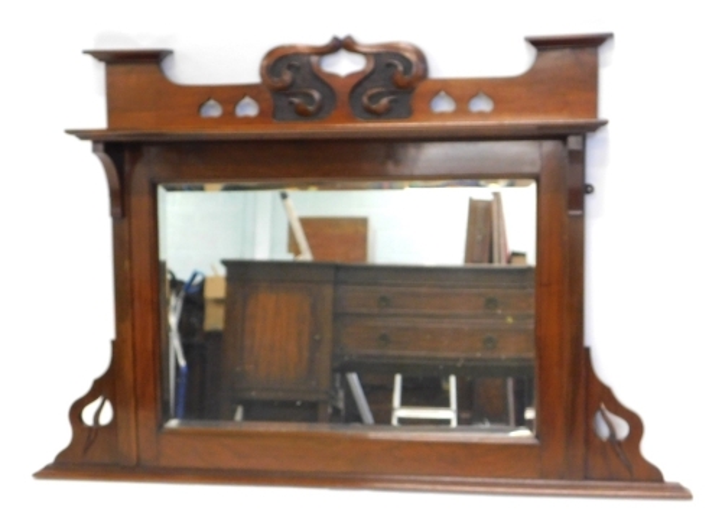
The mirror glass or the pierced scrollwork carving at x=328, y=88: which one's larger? mirror glass
